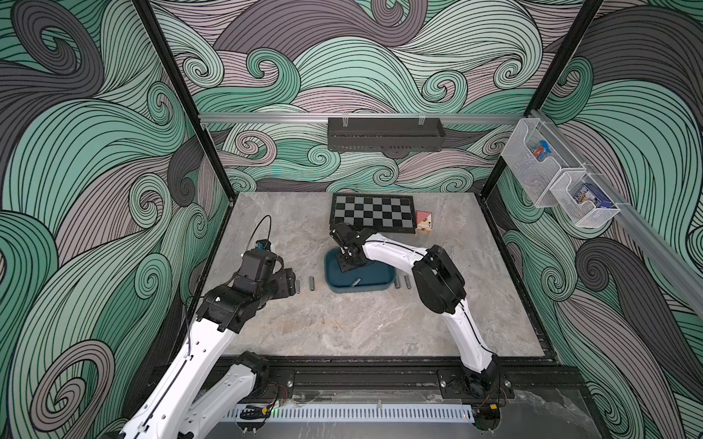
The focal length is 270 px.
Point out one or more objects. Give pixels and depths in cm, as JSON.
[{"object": "small red card box", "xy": [424, 219], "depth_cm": 111.9}, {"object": "black base rail frame", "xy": [531, 378], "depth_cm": 77.0}, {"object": "white slotted cable duct", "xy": [408, 412], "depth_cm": 71.2}, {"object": "blue box in bin", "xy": [595, 195], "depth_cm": 65.6}, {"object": "blue red item in bin", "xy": [543, 149], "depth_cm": 84.5}]
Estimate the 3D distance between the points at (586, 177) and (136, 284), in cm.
123.6
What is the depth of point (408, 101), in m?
0.94
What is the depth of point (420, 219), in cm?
112.1
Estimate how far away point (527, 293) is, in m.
0.98
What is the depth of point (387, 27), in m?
0.77
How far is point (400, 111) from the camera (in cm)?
97.0
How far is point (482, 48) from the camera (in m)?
0.82
